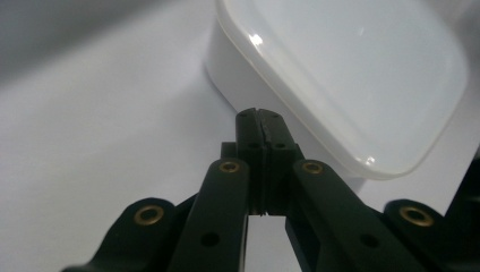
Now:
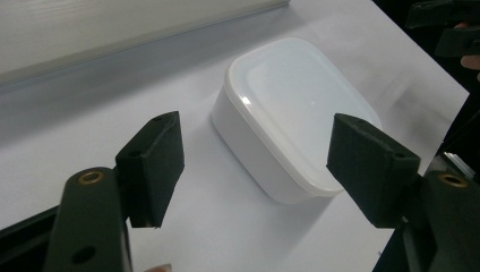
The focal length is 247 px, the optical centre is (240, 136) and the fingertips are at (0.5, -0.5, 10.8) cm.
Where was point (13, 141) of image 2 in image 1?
out of view
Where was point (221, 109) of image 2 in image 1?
[217, 53]
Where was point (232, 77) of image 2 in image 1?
[231, 5]
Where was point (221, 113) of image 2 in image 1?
[218, 60]
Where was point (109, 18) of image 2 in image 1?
out of view
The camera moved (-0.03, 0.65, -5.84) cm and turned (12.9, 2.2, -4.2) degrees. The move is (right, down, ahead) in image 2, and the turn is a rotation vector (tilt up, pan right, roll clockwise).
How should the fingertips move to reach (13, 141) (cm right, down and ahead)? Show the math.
Match in image 1: out of view, so can't triangulate
Estimated depth ≈ 16.2 cm
Right of the camera ≈ -15.1 cm
Down from the camera ≈ 0.3 cm
From the fingertips = (right, down, depth) - fingertips = (-15.1, 0.3, 16.2) - (0.5, -0.5, 10.8) = (-15.6, 0.8, 5.4) cm
Between the fingers? no
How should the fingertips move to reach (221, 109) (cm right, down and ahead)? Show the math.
Match in image 1: (217, 53)
Lens distortion: small
Without the rotation = (217, 53) rotated by (-12.9, -2.2, 4.2) degrees = (213, 110)
Parallax in x = 213 - 221 = -8 px, too small to triangulate
Estimated depth ≈ 20.1 cm
Right of the camera = (x - centre x) * depth / focal length = (221 - 240) * 20.1 / 247 = -1.5 cm
Down from the camera = (y - centre y) * depth / focal length = (109 - 136) * 20.1 / 247 = -2.2 cm
From the fingertips = (right, down, depth) - fingertips = (-1.5, -2.2, 20.1) - (0.5, -0.5, 10.8) = (-2.0, -1.7, 9.3) cm
Between the fingers? no
